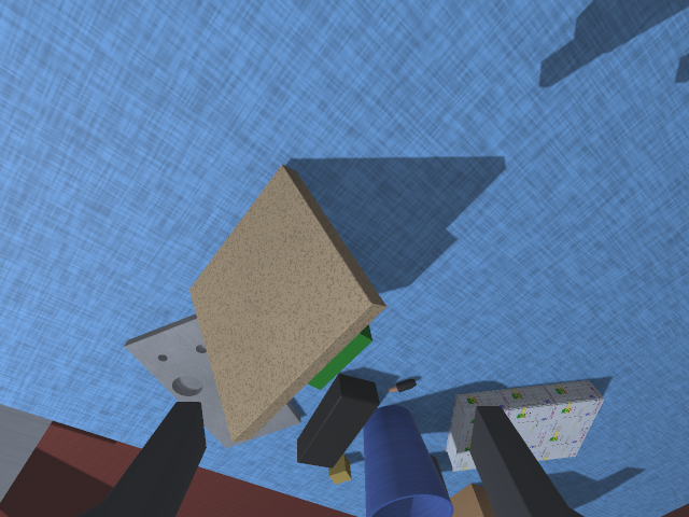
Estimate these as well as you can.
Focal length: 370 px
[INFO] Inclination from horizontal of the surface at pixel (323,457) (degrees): 0
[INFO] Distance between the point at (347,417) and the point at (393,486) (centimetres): 8
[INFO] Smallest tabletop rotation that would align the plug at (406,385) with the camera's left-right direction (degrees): 20
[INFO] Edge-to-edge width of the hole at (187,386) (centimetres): 3
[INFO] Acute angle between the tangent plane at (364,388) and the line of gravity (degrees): 0
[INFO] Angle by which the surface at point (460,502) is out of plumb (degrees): 0
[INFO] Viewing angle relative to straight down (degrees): 31
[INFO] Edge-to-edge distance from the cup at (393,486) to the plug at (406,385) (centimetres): 3
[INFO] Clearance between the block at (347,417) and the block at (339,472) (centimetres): 3
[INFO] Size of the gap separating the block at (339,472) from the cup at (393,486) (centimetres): 5
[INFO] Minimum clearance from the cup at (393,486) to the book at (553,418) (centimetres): 5
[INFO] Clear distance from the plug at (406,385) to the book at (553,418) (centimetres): 6
